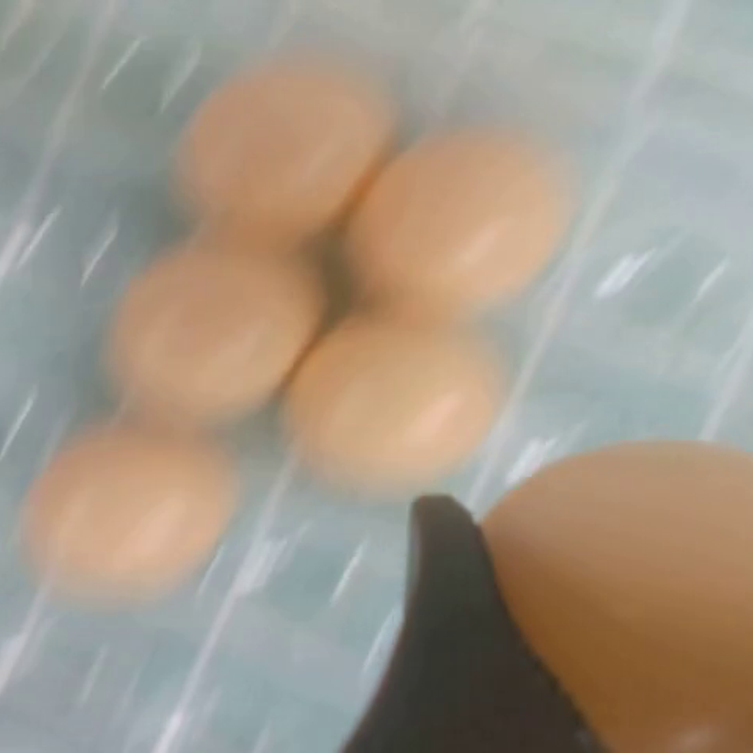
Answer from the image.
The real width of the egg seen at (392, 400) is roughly 50 mm.
